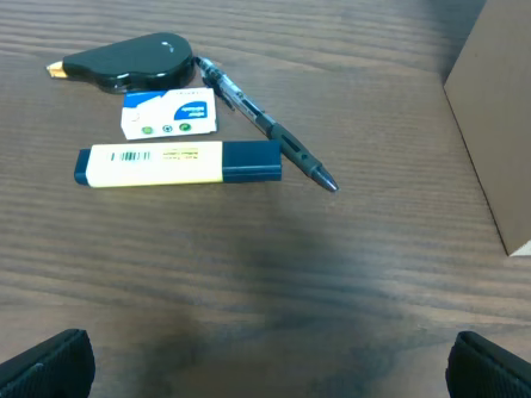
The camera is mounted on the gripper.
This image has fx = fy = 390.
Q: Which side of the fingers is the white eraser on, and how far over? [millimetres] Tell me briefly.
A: Should be 63 millimetres to the left.
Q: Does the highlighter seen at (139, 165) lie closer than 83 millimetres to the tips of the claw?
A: No.
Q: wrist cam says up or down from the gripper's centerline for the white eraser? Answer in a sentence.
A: It has to go up to point at the white eraser.
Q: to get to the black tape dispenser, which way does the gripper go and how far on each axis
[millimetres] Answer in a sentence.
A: That's 81 millimetres to the left, 50 millimetres up and 200 millimetres forward.
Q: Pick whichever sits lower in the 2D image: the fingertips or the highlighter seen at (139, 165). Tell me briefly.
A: The fingertips are lower in the 2D image.
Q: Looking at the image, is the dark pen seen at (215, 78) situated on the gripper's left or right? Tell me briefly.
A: Left, as far as I can tell.
